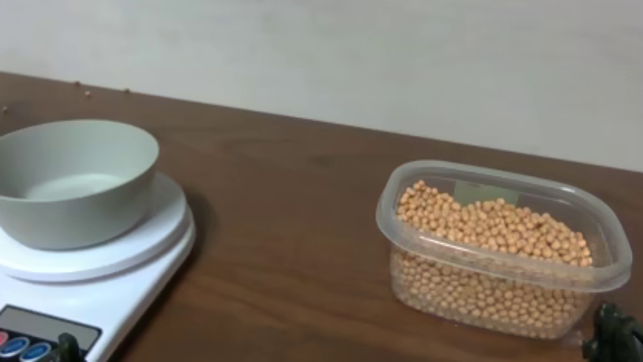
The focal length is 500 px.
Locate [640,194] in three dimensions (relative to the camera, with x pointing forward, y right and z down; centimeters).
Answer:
(52.9, 34.1, 1.4)

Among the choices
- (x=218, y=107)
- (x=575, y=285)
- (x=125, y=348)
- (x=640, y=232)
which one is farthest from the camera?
(x=218, y=107)

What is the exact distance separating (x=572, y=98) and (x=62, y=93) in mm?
626

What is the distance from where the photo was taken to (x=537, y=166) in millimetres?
571

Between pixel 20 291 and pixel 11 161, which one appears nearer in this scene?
pixel 20 291

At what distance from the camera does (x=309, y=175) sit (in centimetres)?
51.2

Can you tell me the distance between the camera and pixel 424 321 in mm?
344

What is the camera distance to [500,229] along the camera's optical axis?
352mm

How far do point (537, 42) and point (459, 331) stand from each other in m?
0.351

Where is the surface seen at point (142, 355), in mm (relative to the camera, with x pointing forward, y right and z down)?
(302, -108, 106)

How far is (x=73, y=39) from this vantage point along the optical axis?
0.664 meters

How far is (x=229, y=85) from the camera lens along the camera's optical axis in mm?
644

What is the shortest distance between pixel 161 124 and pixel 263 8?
181 millimetres

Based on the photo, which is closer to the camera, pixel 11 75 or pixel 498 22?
pixel 498 22

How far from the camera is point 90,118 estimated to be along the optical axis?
1.969 feet

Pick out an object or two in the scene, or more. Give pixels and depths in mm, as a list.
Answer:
- pale wall [455, 13]: 545 mm

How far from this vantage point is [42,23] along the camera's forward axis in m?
0.664

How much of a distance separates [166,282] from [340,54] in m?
0.356
